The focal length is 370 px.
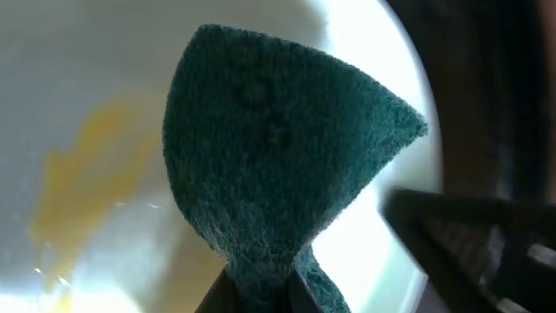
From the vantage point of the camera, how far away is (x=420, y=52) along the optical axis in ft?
0.590

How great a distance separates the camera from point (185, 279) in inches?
5.07

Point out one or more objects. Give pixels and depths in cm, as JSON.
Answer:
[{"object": "dark green scouring sponge", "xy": [280, 164], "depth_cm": 8.0}]

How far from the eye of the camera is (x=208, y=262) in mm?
131

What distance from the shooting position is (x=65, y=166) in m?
0.109

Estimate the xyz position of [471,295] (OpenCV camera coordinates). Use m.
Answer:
(0.069, 0.050, 0.135)

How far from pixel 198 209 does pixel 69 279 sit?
6.2 centimetres

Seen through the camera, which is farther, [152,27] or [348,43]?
[348,43]

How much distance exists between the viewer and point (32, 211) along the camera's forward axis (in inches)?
4.14

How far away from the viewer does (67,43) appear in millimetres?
104

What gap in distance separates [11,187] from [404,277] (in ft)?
0.558

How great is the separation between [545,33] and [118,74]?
26.7 cm

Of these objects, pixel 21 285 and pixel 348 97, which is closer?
pixel 348 97

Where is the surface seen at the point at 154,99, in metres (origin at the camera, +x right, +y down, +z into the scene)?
(-0.040, -0.018, 0.117)

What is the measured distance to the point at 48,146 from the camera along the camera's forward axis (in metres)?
0.106

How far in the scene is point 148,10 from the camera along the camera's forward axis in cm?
11.3

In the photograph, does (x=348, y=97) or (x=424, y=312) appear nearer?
(x=348, y=97)

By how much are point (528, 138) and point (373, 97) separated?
0.196m
